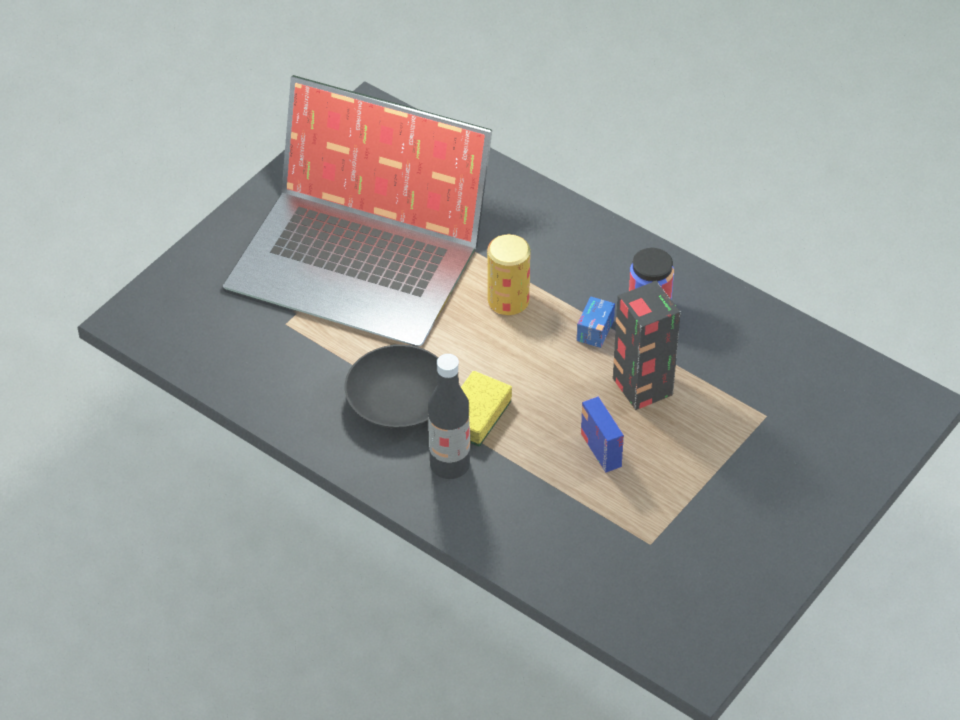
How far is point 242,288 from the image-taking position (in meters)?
3.731

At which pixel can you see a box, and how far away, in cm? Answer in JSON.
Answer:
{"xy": [595, 322], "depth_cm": 364.2}

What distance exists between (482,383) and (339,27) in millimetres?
1872

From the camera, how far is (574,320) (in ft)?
12.140

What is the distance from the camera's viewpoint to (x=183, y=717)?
406.7 centimetres

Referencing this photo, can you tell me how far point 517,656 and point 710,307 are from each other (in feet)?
2.622

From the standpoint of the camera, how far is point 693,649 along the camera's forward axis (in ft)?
10.810

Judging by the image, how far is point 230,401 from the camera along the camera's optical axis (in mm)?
3594

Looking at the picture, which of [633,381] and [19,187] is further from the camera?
[19,187]

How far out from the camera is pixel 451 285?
3734 mm

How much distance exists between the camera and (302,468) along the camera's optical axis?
3517mm

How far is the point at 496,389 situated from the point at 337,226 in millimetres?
448

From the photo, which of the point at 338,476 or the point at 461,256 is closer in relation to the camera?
the point at 338,476

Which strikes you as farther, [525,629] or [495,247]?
[525,629]

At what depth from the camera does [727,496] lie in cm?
347.1

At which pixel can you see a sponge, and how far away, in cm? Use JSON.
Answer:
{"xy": [485, 404], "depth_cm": 354.3}

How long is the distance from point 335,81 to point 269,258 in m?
1.425

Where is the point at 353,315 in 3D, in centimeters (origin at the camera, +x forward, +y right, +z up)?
(369.3, -19.8, 7.0)

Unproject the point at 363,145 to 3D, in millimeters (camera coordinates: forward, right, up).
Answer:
(3772, -187, 343)
